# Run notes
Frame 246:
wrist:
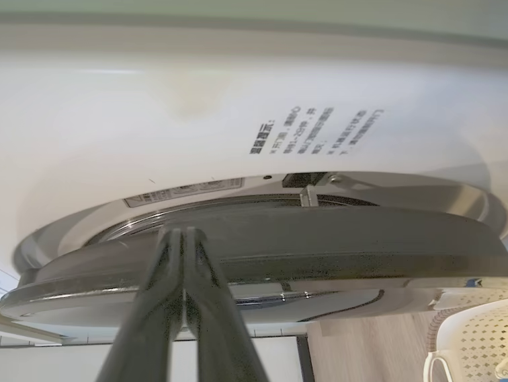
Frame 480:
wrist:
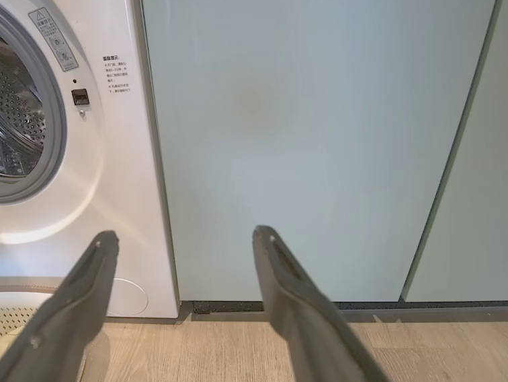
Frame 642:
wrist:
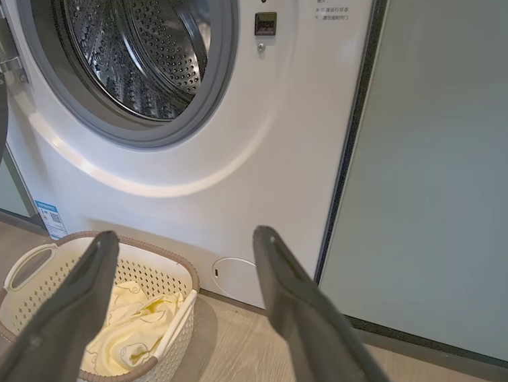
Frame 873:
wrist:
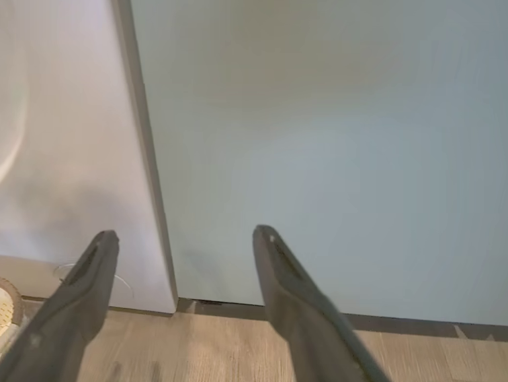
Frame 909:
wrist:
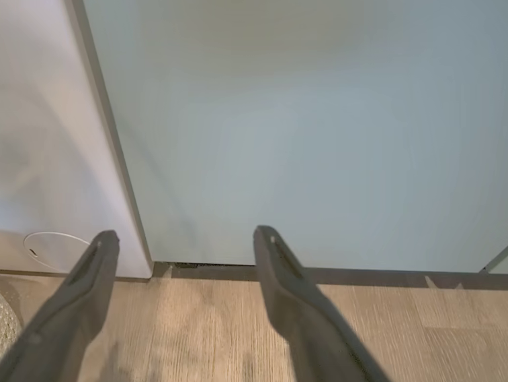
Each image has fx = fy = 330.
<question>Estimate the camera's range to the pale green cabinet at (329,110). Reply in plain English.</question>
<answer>Approximately 261 millimeters.</answer>
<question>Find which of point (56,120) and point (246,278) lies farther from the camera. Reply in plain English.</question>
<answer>Point (246,278) lies farther out.</answer>
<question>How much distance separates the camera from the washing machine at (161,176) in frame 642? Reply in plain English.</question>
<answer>It's 512 millimeters away.</answer>
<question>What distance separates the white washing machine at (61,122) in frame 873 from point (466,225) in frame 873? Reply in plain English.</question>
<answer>Straight line: 357 millimeters.</answer>
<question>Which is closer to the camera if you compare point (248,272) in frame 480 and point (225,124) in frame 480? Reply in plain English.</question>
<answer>Point (225,124) in frame 480 is closest.</answer>
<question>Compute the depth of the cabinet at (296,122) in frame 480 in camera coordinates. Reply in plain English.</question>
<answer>Looks like 475 millimeters.</answer>
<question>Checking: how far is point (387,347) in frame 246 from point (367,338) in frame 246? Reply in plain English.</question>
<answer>Around 92 millimeters, point to point.</answer>
